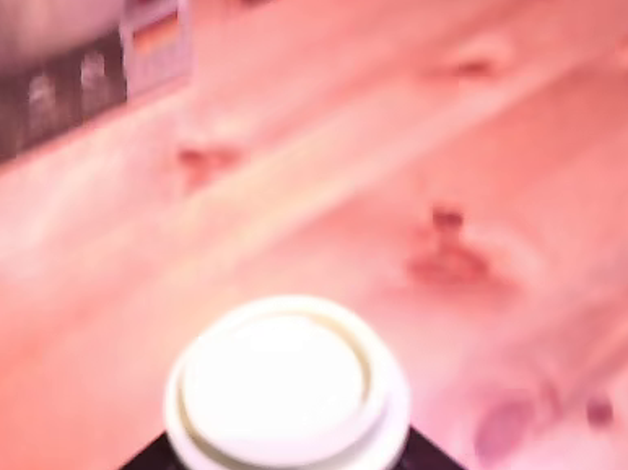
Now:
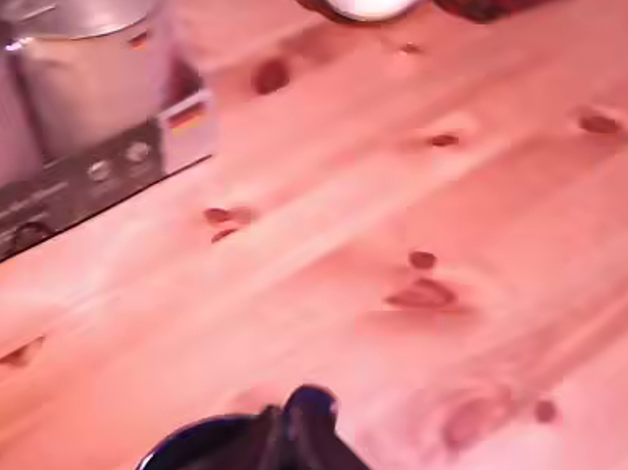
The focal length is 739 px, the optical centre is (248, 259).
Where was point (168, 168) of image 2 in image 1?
[133, 93]
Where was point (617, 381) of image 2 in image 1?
out of view
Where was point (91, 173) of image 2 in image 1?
[31, 103]
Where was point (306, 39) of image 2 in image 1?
out of view
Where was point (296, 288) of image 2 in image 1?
[291, 252]
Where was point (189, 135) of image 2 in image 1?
[159, 53]
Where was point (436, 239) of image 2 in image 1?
[465, 192]
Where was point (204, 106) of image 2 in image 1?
[178, 16]
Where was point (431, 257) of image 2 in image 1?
[458, 216]
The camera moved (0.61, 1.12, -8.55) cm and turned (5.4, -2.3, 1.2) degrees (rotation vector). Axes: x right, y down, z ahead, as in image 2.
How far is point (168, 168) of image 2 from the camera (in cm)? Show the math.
Match in image 1: (133, 93)
Lens distortion: small
With the camera's turn undone = (133, 93) rotated by (-5.4, 2.3, -1.2) degrees = (162, 168)
Shift in x = 162 - 168 = -6 px, too small to triangulate
Depth ≈ 46.3 cm
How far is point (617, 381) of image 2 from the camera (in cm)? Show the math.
Match in image 1: out of view, so can't triangulate
Depth ≈ 38.1 cm
